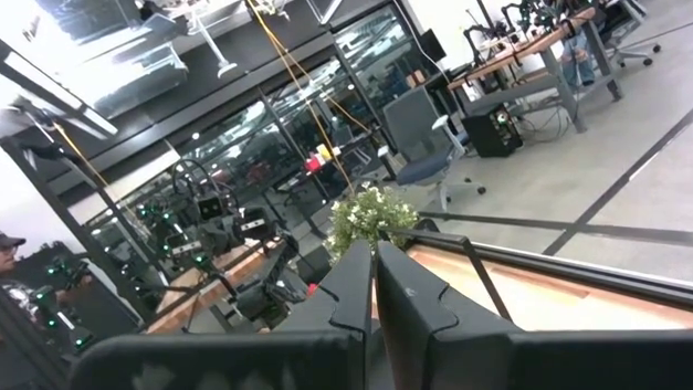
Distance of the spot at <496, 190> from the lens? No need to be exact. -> Approx. 10 feet.
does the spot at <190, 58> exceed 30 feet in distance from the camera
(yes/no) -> No.
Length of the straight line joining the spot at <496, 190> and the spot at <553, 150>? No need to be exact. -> Approx. 2 feet.
